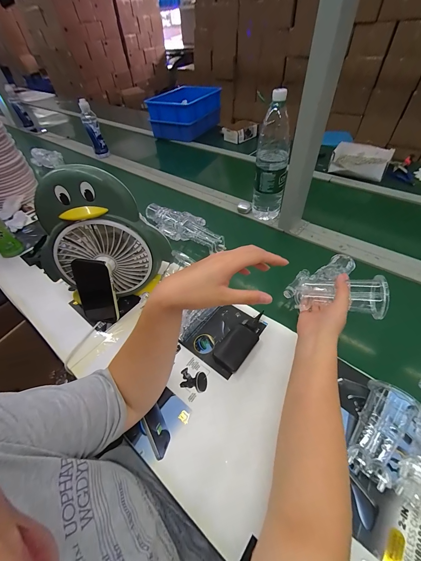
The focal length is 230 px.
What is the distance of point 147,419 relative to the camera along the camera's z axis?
395 mm

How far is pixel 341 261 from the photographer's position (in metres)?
0.56

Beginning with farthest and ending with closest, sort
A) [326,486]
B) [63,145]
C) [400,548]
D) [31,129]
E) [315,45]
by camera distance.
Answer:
[31,129] > [63,145] > [315,45] > [400,548] > [326,486]

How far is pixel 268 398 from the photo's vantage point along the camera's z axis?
15.11 inches

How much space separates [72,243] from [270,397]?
452mm

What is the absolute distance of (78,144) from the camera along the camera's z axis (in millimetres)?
1355

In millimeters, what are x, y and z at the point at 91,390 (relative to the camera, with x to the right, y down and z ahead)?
(-160, 148, 315)

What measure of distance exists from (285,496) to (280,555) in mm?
45

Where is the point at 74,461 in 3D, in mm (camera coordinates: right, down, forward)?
(-149, 198, 256)

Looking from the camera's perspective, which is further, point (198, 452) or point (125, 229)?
point (125, 229)

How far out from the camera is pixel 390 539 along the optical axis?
11.64 inches

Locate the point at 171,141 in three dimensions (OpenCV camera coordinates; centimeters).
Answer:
(-22.3, -79.2, 133.5)

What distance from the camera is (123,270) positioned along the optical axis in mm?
499

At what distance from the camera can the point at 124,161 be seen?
3.789 feet

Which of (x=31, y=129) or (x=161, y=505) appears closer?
(x=161, y=505)

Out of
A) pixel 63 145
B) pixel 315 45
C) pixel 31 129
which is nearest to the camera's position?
pixel 315 45

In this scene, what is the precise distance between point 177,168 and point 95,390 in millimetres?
1583

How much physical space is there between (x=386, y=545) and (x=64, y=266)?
0.66m

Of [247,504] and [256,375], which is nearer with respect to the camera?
[247,504]

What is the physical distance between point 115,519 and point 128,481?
1.67 inches

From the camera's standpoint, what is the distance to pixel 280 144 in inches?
24.97

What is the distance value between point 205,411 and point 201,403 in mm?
14

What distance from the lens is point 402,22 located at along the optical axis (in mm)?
1766
